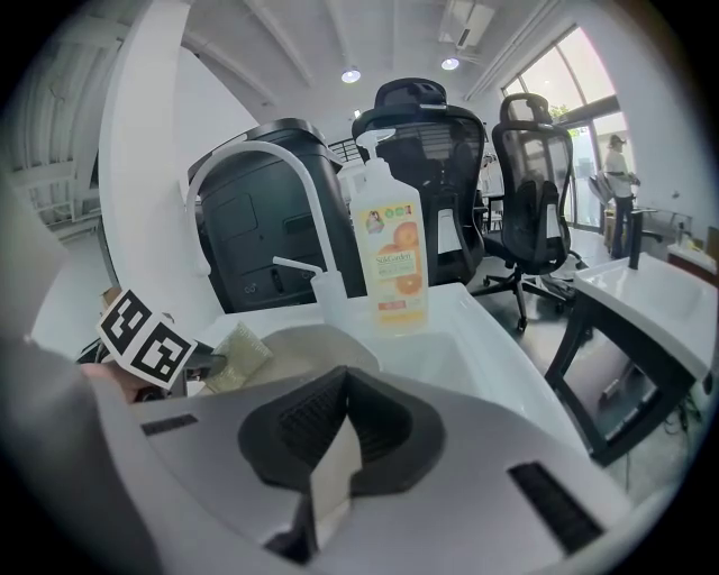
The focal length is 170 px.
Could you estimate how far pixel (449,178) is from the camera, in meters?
0.511 m.

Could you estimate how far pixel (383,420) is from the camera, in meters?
0.067 m.

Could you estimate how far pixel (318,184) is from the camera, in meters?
0.480 m.

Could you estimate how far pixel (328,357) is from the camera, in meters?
0.283 m.

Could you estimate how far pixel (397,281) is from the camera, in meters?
0.243 m.

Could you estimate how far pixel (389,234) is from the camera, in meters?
0.219 m.

